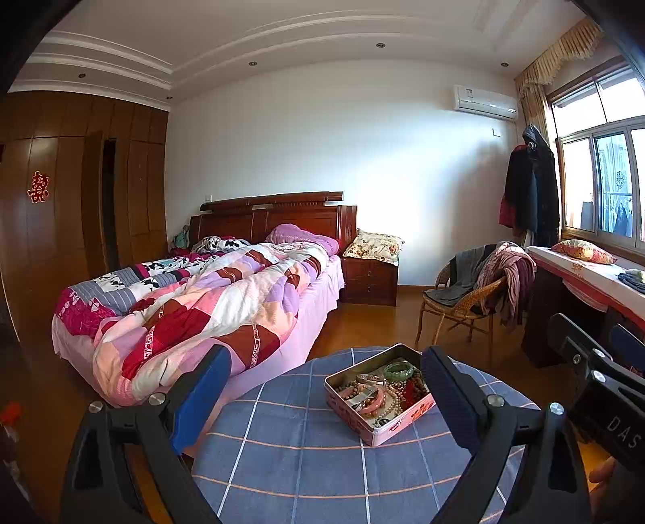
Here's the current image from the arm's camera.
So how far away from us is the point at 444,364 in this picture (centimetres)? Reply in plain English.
The camera is separated from the point at 444,364 by 9.5 cm.
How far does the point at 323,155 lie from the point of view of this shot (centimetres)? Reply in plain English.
The point at 323,155 appears at a camera distance of 239.3 cm.
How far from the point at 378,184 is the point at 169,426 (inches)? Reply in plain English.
The distance from the point at 169,426 to the point at 378,184 is 101.4 in.
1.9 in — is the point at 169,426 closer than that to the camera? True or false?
false
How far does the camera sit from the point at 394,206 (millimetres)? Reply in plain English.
Along the camera's viewing axis, the point at 394,206 is 2385 mm out.
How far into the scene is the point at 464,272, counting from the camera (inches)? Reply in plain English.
The camera is separated from the point at 464,272 by 56.4 in.
